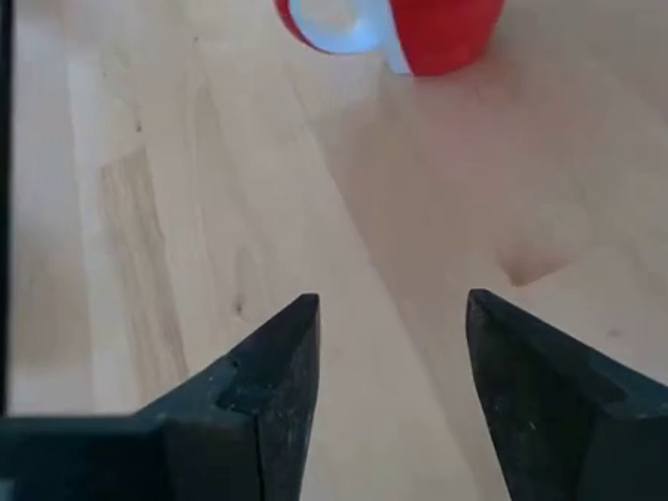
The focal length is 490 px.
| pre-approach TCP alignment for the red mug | right by 2 cm, up by 7 cm |
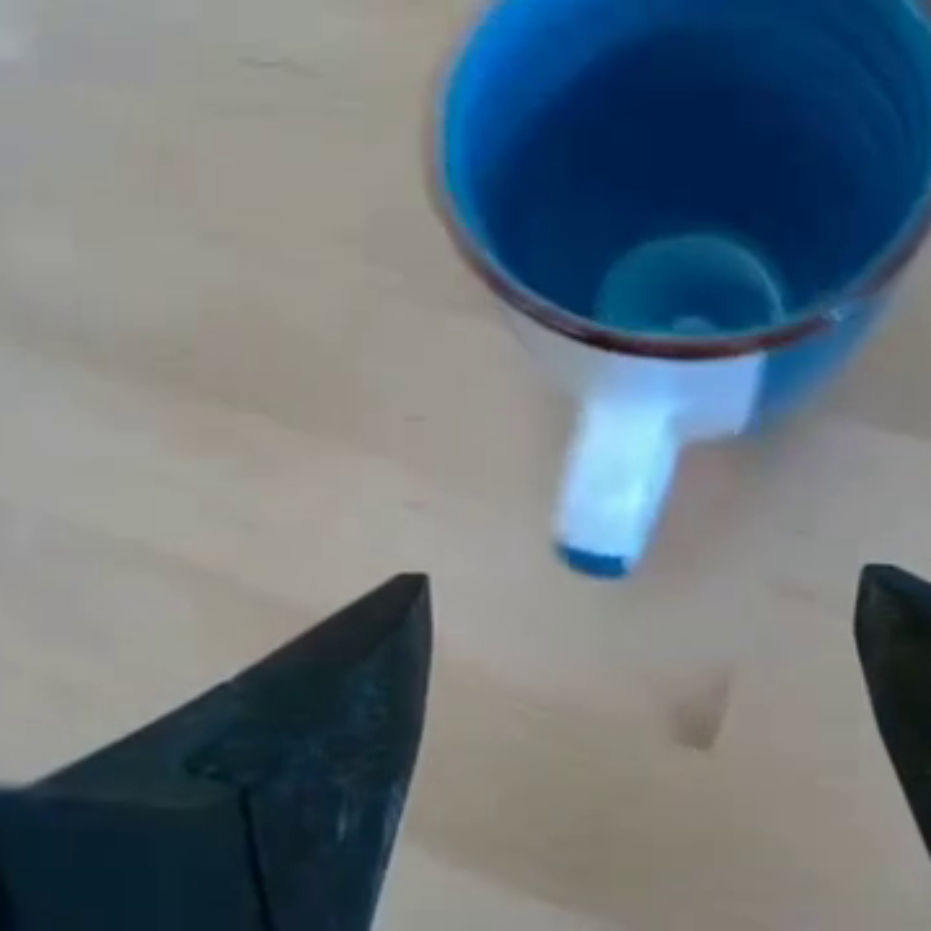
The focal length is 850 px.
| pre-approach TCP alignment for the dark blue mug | right by 2 cm, up by 6 cm |
